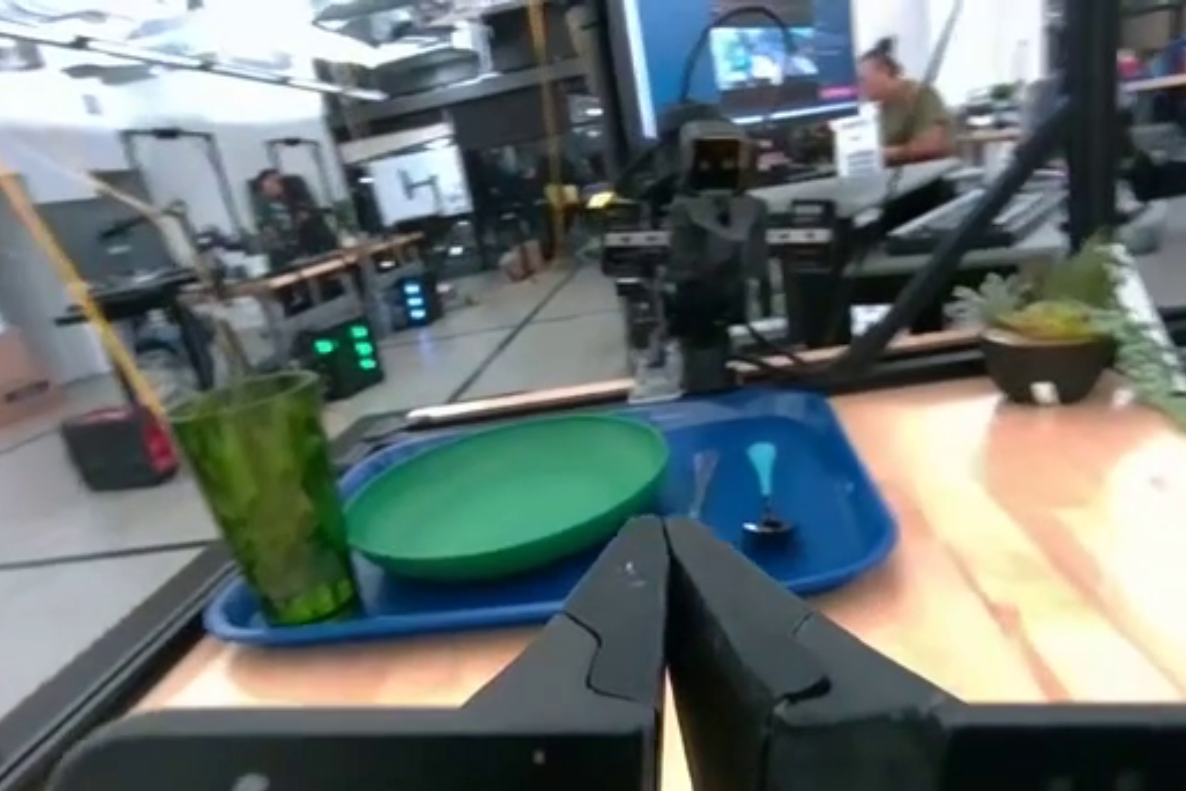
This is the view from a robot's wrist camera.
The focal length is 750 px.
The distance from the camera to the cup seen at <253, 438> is 44 centimeters.
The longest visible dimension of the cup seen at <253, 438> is 16 centimeters.
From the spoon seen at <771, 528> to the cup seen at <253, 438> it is 32 centimeters.
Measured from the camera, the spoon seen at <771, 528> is 49 centimeters away.
